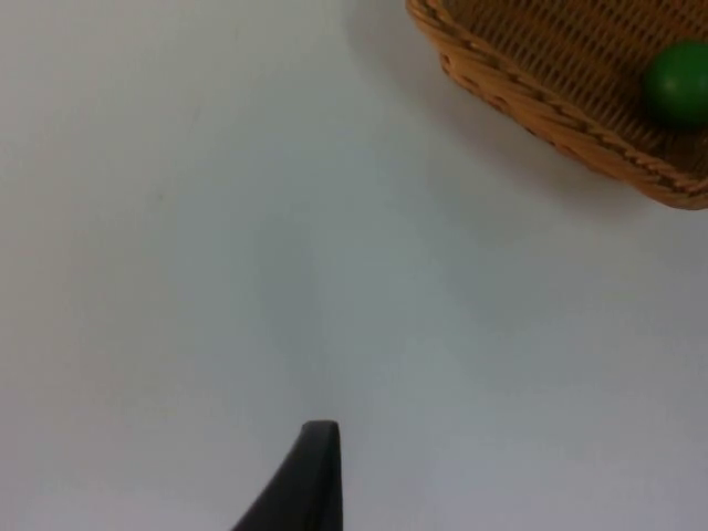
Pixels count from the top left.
Looking through the camera, pixel x=237, y=101 is about 38.1 centimeters away.
Pixel x=173, y=174 appears at a camera distance of 36.8 centimeters.
By my estimate, pixel x=145, y=489 is 32.9 centimeters from the camera.
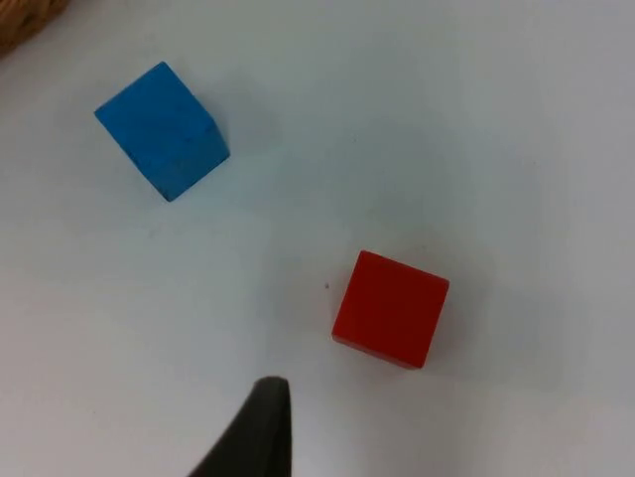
Looking through the camera, pixel x=84, y=360 is about 35.6 centimeters away.
Pixel x=497, y=259 appears at a camera distance of 36.1 centimeters.
By my estimate, pixel x=506, y=192 is 37.0 centimeters from the camera.
